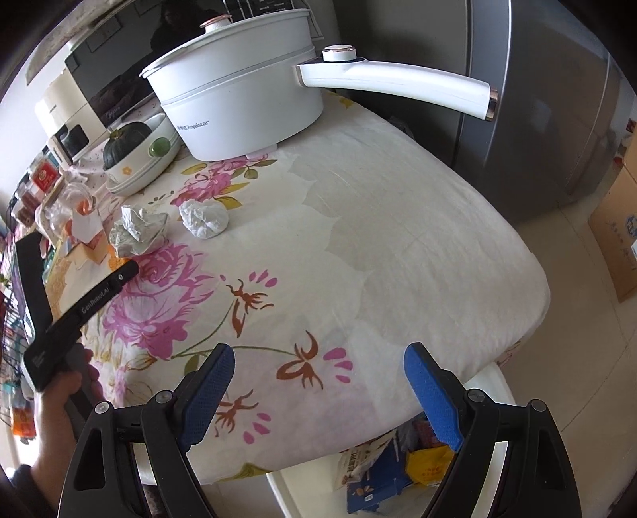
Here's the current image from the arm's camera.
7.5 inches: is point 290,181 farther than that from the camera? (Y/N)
Y

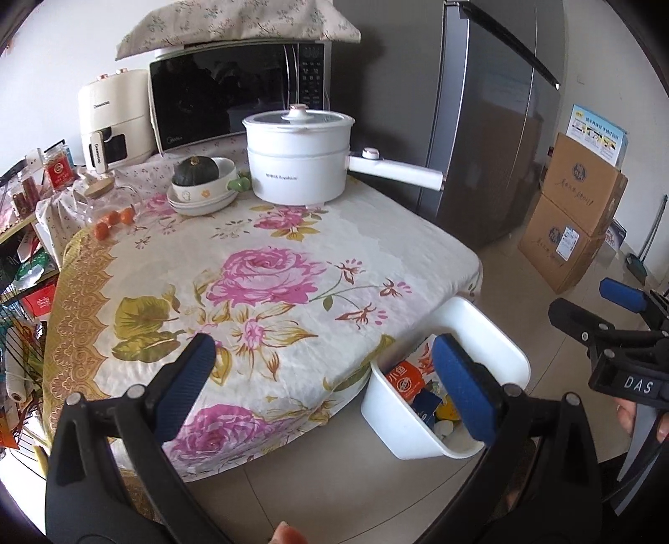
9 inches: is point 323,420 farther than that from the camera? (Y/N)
Y

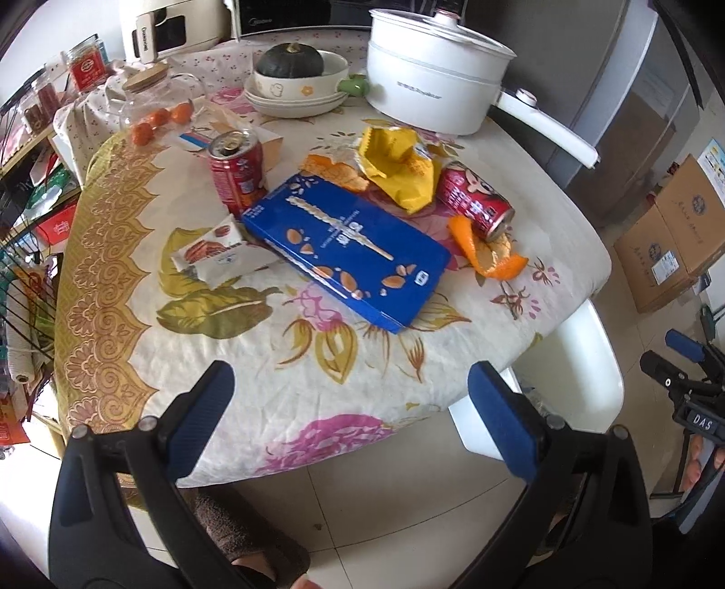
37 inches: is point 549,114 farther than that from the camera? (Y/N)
N

